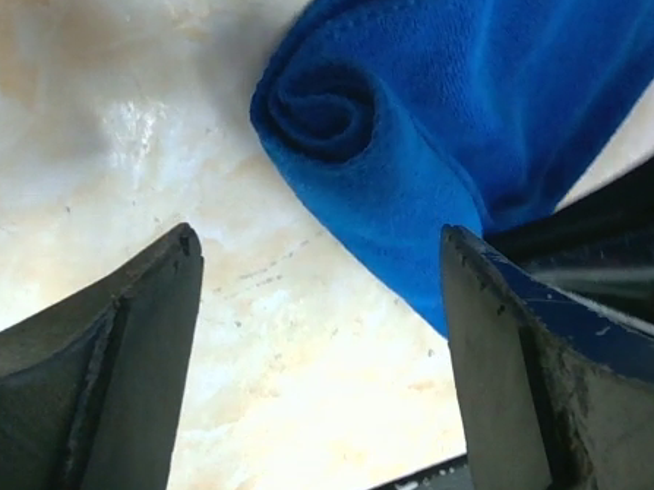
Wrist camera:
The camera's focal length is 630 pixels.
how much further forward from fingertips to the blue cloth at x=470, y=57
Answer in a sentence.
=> The forward offset of the blue cloth at x=470, y=57 from the gripper's fingertips along the gripper's pointing direction is 6.4cm.
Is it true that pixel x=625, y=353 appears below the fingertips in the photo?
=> Yes.
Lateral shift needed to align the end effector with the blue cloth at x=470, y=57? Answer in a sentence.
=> In the left-right direction, the blue cloth at x=470, y=57 is displaced from the claw by 4.5cm right.
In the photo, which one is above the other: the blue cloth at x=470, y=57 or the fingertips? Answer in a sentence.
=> The blue cloth at x=470, y=57 appears above the fingertips in the photo.
